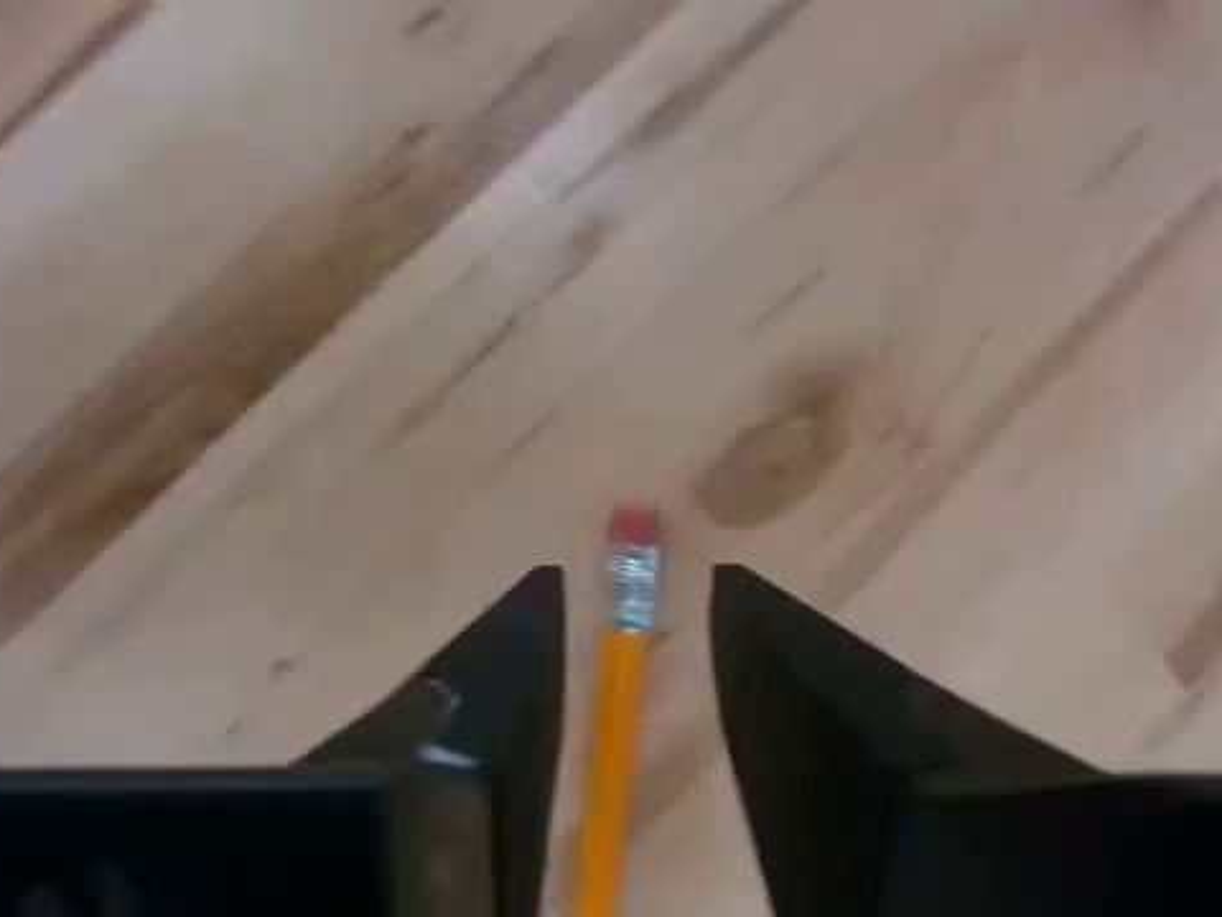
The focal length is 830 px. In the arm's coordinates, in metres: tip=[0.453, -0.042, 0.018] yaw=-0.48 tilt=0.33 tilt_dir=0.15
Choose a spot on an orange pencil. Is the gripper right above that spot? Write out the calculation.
Orange pencil: at (632, 536)
Spot straight below the gripper: (594, 556)
Offset right in the picture ≈ 0.006 m
Offset up in the picture ≈ 0.004 m
Picture right, in the arm's axes = (cos(yaw), sin(yaw)) = (cos(-0.48), sin(-0.48)) = (0.887, -0.462)
Picture up, in the arm's axes = (-sin(yaw), cos(yaw)) = (0.462, 0.887)
Move = offset right · picture right + offset up · picture up = 0.006 · (0.887, -0.462) + 0.004 · (0.462, 0.887) = (0.007, 0.001) m
Target = tip + move = (0.453, -0.042) + (0.007, 0.001) = (0.460, -0.041) m
Distance to move = √(0.007² + 0.001²) = 0.007 m
Lined up (within 0.02 m)? 0.007 < 0.02, so yes
